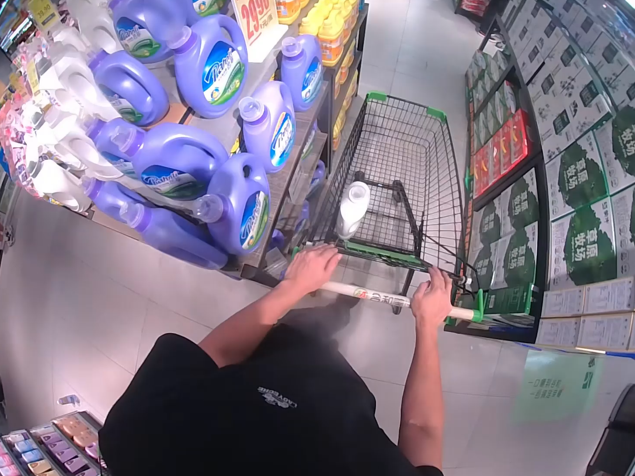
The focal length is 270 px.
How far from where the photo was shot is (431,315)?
559 mm

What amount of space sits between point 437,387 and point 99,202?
0.938 meters

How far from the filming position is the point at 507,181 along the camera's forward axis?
108.9 centimetres

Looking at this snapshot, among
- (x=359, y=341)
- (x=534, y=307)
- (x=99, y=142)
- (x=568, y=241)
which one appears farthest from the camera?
(x=359, y=341)

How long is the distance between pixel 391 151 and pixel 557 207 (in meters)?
0.808

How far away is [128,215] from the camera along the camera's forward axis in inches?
19.11

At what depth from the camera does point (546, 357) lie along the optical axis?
4.299 ft

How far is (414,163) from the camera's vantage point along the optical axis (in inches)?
47.33

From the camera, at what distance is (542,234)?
30.29 inches

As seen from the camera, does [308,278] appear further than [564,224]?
No

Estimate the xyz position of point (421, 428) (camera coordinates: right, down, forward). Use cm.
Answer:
(19.0, 34.6, 36.9)

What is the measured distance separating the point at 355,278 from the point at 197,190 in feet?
3.759

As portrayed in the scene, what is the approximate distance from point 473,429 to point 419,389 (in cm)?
157.7

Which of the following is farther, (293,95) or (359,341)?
(359,341)

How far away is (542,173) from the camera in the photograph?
31.36 inches

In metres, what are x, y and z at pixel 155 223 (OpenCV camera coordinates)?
(-0.351, -0.036, 0.503)

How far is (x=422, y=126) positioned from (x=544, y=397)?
2225mm

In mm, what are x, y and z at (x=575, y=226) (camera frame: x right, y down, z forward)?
(868, -55, 583)

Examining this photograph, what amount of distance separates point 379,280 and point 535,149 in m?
1.115

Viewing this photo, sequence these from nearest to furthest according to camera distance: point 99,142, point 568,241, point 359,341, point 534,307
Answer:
1. point 99,142
2. point 568,241
3. point 534,307
4. point 359,341

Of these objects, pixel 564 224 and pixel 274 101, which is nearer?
pixel 274 101

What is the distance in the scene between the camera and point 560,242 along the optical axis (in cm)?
65.2

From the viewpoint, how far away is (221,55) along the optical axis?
0.469 metres
